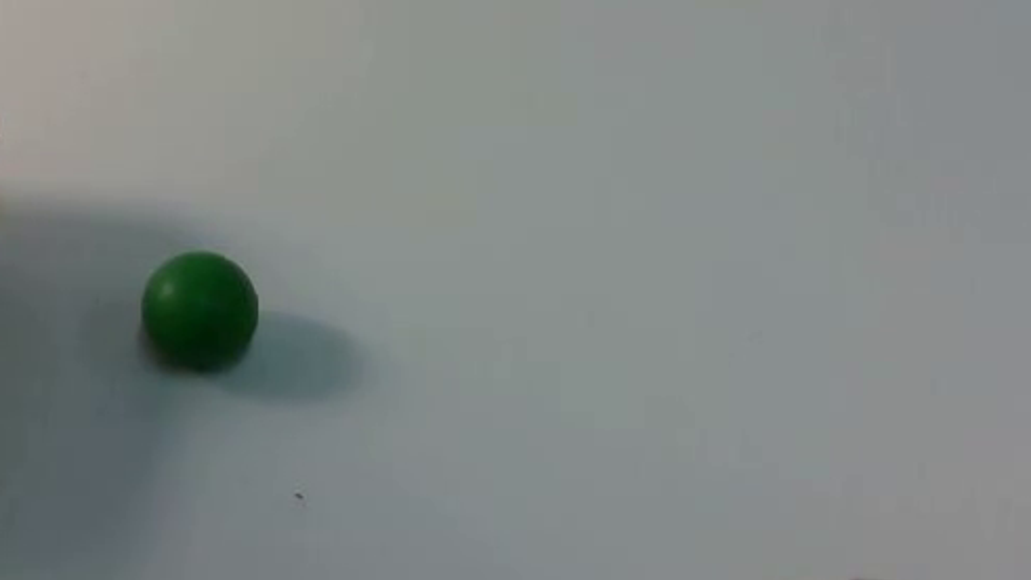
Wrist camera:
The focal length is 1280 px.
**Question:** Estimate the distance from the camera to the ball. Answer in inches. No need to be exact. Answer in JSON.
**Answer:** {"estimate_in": 18}

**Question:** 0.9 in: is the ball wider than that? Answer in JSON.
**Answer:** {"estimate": true}

